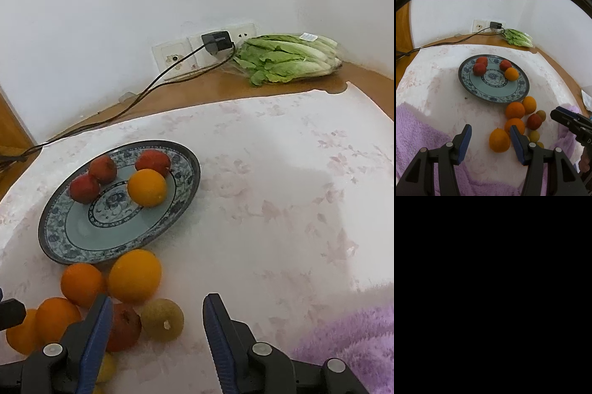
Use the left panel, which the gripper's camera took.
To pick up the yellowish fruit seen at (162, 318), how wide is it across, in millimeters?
About 26 millimeters

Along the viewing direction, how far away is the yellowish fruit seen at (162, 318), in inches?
About 5.8 inches

